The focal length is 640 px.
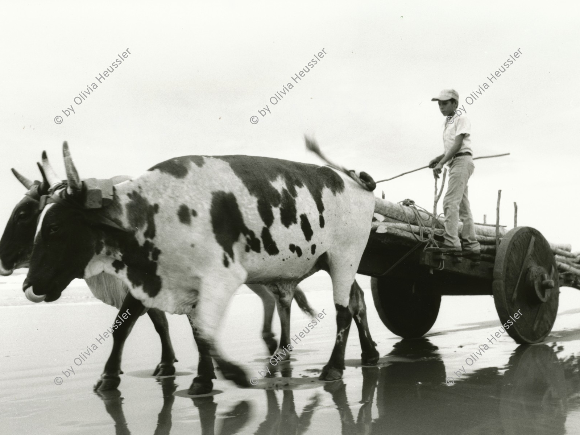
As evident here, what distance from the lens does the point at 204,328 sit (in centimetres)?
439

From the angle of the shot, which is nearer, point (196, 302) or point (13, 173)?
point (196, 302)

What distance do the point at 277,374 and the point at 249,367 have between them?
0.47 metres

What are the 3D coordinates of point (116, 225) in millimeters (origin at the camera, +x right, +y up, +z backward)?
(-1183, -53, -4365)

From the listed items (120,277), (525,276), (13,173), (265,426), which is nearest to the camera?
(265,426)

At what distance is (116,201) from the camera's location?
4.44 m

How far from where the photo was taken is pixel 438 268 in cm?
629

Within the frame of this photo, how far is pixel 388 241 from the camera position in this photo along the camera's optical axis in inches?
237

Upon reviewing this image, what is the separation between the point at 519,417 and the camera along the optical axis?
12.8ft

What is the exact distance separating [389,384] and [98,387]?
227cm

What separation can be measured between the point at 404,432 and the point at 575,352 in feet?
11.9

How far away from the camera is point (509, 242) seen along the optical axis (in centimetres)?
662

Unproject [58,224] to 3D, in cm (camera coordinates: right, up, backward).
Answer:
(-157, -5, -435)

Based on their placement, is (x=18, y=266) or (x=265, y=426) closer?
(x=265, y=426)

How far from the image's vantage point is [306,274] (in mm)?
5422

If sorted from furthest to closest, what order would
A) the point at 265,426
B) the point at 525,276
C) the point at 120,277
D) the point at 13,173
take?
the point at 525,276 → the point at 13,173 → the point at 120,277 → the point at 265,426

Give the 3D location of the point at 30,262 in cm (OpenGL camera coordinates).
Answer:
(-177, -31, -437)

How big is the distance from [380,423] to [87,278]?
2.82m

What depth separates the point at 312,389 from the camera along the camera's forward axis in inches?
188

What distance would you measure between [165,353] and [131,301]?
2.11 feet

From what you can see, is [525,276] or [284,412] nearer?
[284,412]

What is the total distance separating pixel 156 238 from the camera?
4.46 metres

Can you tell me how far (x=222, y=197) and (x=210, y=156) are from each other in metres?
0.44
